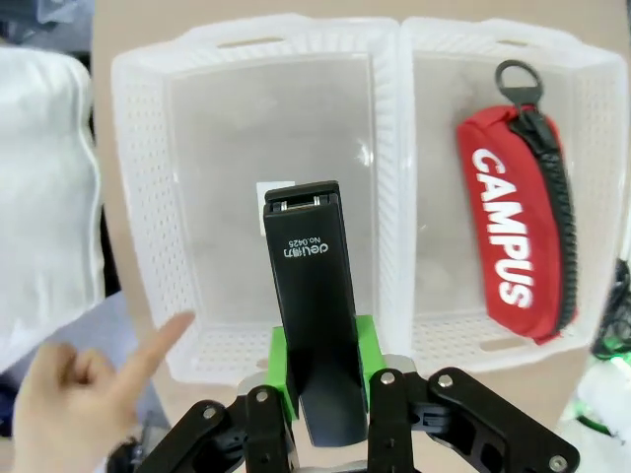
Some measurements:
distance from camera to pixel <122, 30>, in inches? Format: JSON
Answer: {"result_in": 10.5}
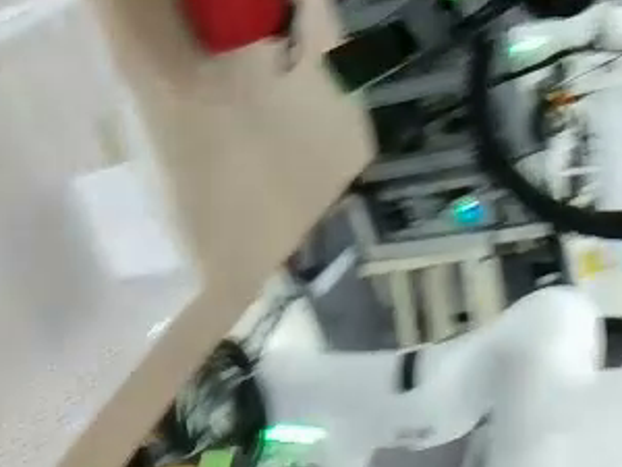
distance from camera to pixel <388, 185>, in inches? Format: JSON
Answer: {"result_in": 112.1}
